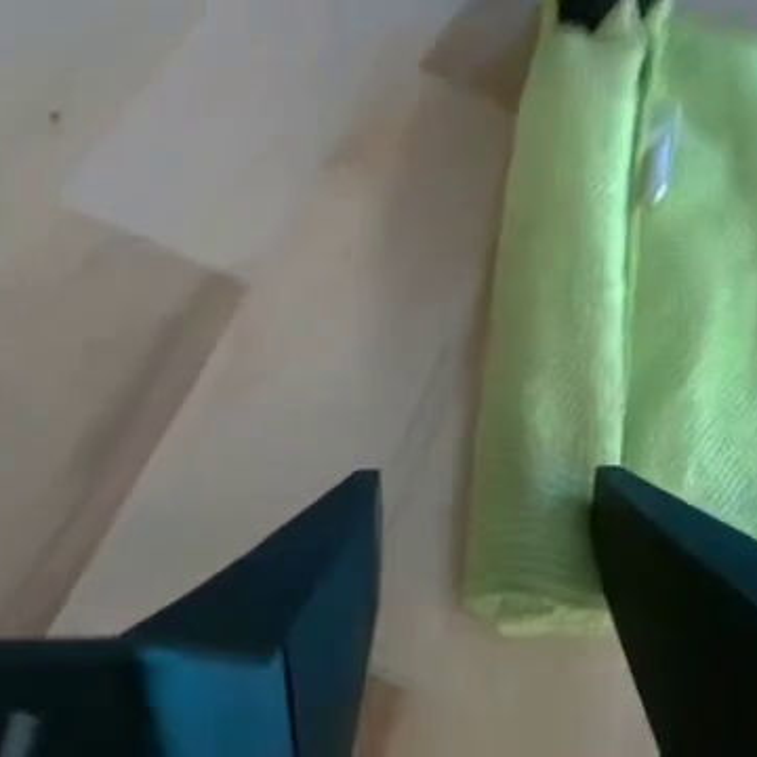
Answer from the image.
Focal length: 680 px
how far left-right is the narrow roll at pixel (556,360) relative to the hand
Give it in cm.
right by 1.2 centimeters
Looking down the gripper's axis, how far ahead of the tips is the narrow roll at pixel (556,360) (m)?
0.013 meters
